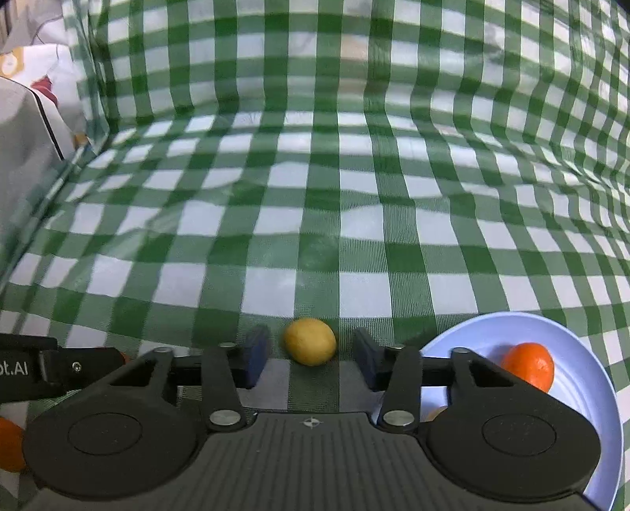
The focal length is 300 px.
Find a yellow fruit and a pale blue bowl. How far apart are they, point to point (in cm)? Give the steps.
Yellow fruit: at (310, 341), depth ≈ 15.2 cm
Pale blue bowl: at (512, 324), depth ≈ 14.6 cm
Gap across the image ≈ 12.2 cm
Depth gap = 15.2 - 14.6 = 0.6 cm
Distance = √(gap across the image² + depth gap²) = √(12.2² + 0.6²) = 12.2 cm
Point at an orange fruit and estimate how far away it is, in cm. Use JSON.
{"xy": [530, 366], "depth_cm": 12.2}
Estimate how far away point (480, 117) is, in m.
0.320
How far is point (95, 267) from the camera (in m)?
0.181
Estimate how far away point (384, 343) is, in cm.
16.6
